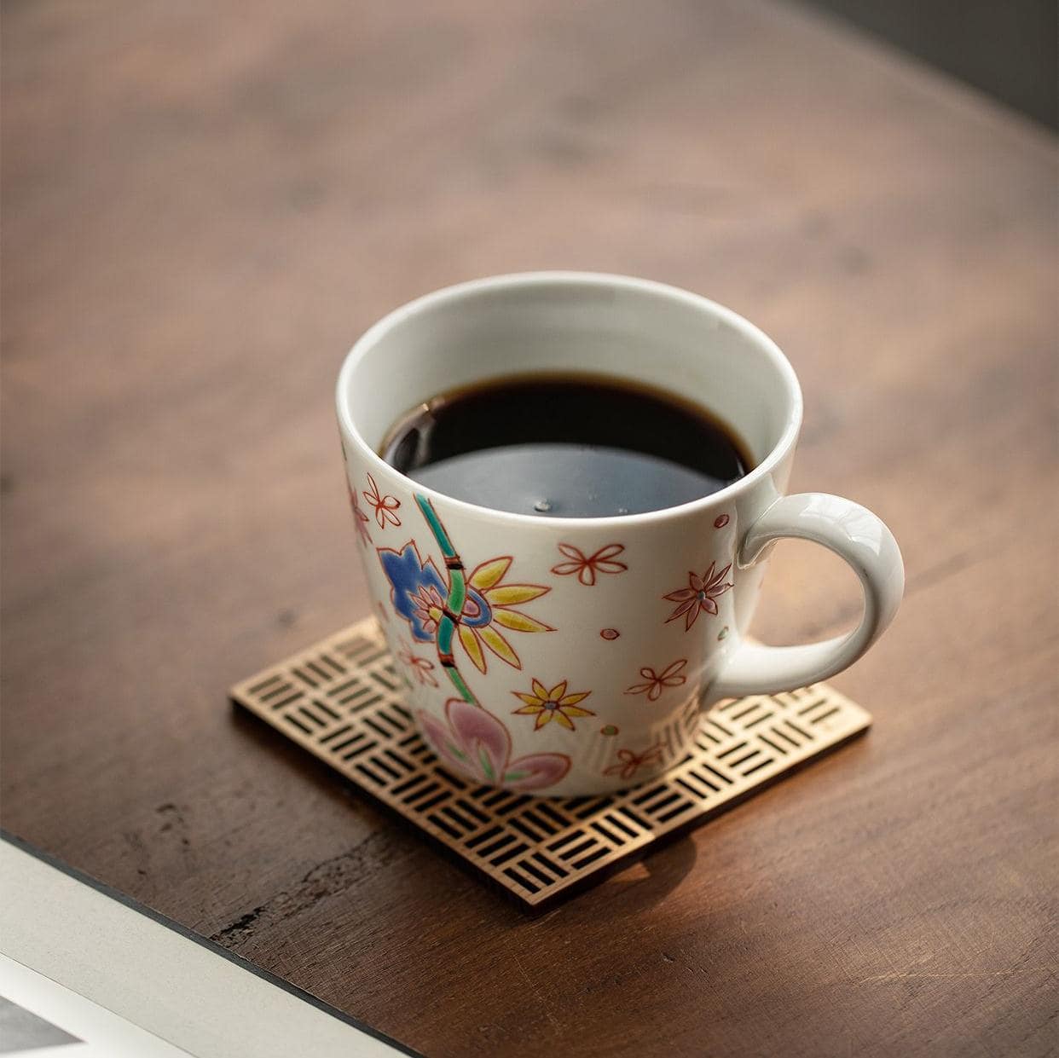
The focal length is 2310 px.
[request] How far does the wooden coaster at 522,825 lie from the point of view of this shot in centimeters?
[reply] Depth: 44.3 centimetres.
[request] the depth at the mug handle at 863,560 in centimeters?
[reply] Close to 41.1 centimetres.
[request] Looking at this photo, what's the depth of the mug rim at 573,280 in centimeters?
[reply] About 46.5 centimetres.
[request] In this photo, does the spot at 130,470 lie less than 100 centimetres from the point the shot was taken from? Return a boolean.
[reply] True
